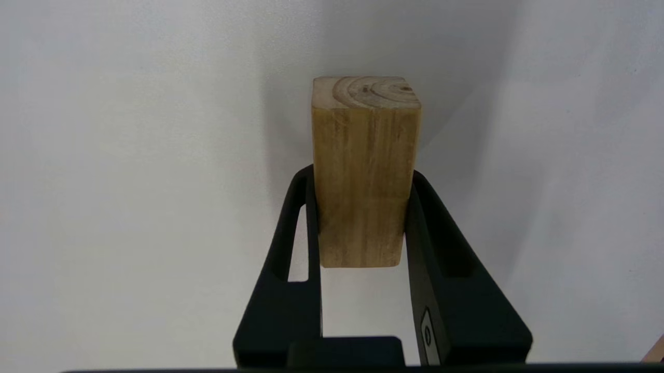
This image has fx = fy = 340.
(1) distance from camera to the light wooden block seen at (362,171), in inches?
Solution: Around 3.7 inches
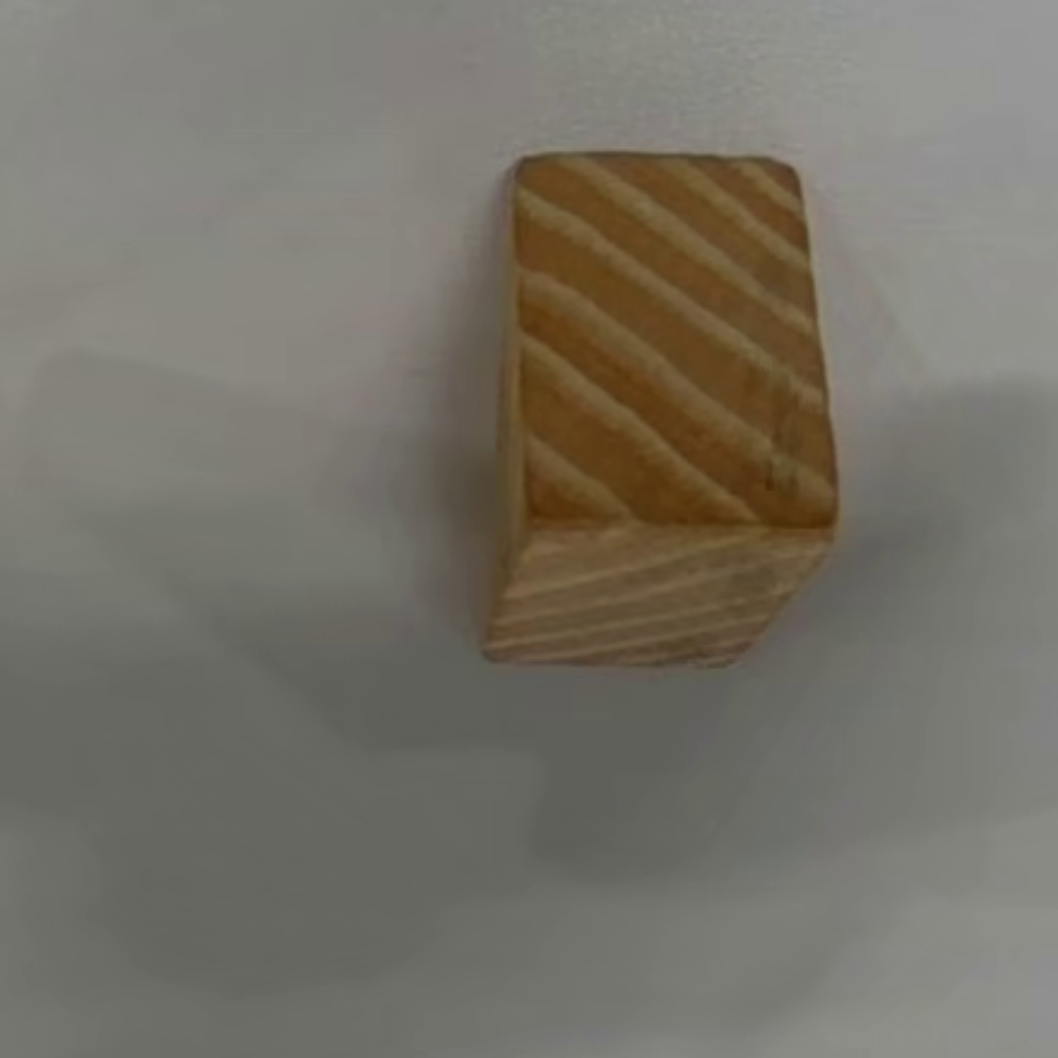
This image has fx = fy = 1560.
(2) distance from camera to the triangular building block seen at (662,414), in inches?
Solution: Around 4.8 inches
